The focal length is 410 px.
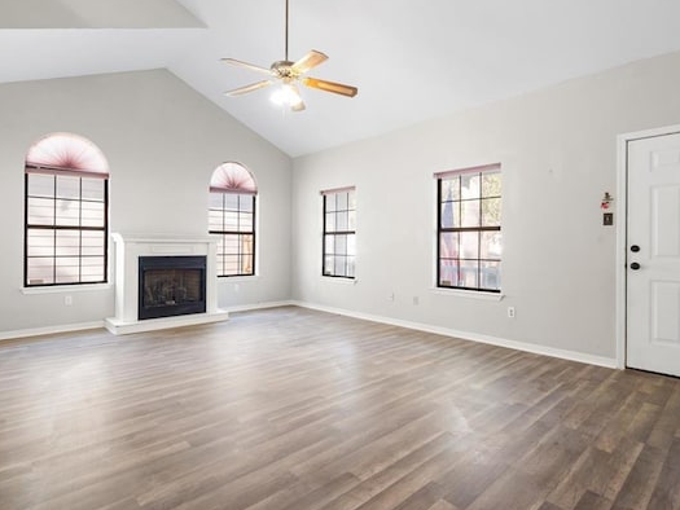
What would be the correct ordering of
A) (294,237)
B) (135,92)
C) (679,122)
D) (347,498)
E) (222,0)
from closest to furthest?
(347,498)
(679,122)
(222,0)
(135,92)
(294,237)

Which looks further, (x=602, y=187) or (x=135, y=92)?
(x=135, y=92)

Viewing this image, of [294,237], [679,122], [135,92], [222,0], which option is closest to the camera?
[679,122]

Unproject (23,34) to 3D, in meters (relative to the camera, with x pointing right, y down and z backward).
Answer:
(-2.92, -2.05, -3.75)

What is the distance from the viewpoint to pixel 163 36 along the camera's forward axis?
478 centimetres

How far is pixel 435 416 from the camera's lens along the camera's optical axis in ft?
8.99

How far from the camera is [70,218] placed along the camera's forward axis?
17.8ft

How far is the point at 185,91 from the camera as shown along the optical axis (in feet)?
20.5

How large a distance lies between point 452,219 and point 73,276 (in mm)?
5116

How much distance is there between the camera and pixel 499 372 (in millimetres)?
3689

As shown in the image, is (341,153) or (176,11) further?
(341,153)

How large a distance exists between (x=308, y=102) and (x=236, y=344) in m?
3.51

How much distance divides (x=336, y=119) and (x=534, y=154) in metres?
2.89

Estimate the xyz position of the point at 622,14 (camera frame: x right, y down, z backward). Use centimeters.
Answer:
(229, -195, -327)

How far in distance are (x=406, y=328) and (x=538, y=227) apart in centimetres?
218

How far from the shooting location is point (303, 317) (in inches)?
249

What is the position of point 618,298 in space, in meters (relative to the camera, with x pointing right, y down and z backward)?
(2.61, 0.41, -3.80)

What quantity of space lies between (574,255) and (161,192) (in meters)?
5.48

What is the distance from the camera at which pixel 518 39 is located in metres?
3.74

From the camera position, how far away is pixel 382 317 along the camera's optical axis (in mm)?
6036

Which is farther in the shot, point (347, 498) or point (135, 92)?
point (135, 92)

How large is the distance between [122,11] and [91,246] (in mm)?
3042

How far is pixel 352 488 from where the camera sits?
1.93m
